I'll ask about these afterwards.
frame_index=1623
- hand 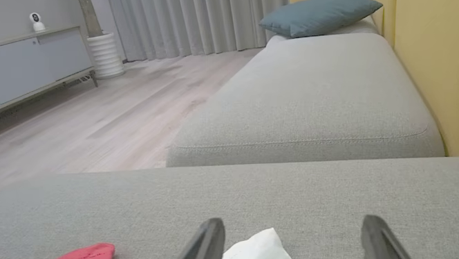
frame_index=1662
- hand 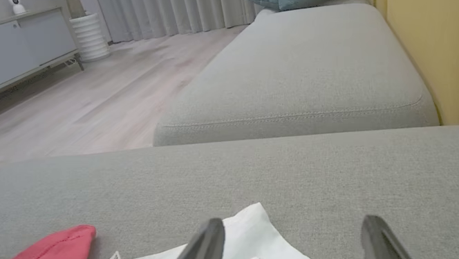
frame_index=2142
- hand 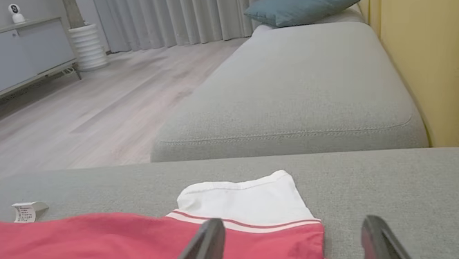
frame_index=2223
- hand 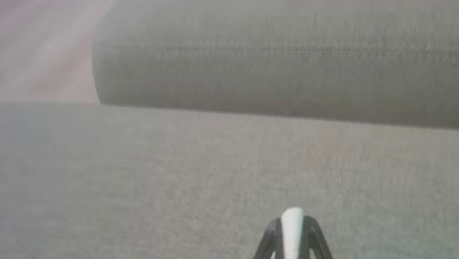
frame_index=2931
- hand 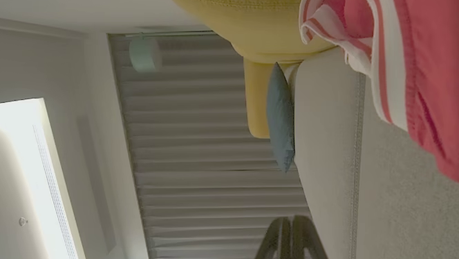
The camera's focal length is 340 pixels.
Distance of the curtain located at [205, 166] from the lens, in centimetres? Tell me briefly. 403 cm.
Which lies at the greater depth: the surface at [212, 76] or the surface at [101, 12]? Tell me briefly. I'd go with the surface at [212, 76].
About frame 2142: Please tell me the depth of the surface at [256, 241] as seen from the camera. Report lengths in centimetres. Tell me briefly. Estimated at 29 cm.
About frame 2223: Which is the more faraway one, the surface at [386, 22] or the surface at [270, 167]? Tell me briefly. It's the surface at [386, 22].
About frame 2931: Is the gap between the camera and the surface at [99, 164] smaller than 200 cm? no
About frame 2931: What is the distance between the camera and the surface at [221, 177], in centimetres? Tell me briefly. I'd estimate 403 cm.
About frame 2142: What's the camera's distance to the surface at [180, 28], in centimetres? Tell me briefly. 401 cm from the camera.
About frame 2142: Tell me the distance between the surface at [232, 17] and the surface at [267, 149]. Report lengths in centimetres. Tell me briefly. They're about 340 cm apart.
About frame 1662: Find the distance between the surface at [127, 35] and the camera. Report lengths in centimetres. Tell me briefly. About 424 cm.
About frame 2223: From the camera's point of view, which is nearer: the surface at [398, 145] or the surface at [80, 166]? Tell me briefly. That would be the surface at [398, 145].
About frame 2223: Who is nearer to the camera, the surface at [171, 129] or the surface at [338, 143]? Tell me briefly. Looks like the surface at [338, 143].
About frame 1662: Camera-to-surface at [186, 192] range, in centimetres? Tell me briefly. The camera is 36 cm from the surface at [186, 192].
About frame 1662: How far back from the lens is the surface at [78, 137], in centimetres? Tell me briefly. It's roughly 178 cm from the lens.
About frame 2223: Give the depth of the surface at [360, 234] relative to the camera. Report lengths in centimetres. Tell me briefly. That's 12 cm.
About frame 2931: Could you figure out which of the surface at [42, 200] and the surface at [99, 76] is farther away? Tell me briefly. The surface at [99, 76] is farther.
